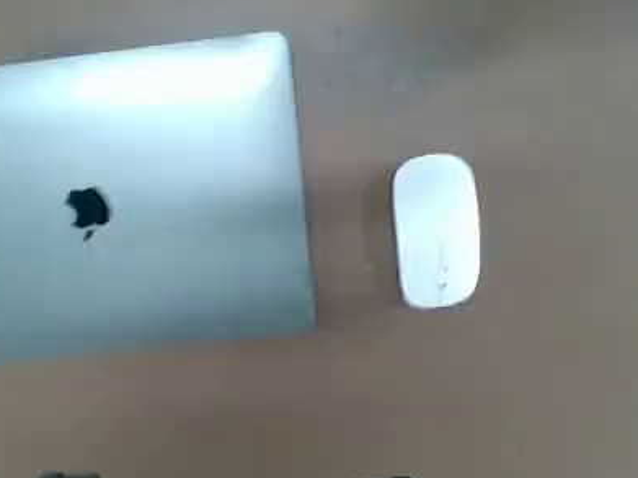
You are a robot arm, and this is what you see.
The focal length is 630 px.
Estimate the real-world distance between the point at 44,242 and the MacBook at 87,142. Measure in inches. Number only.
3.1
How far off is the point at 136,331 from the point at 496,90? Measure in inches. Number only.
12.3
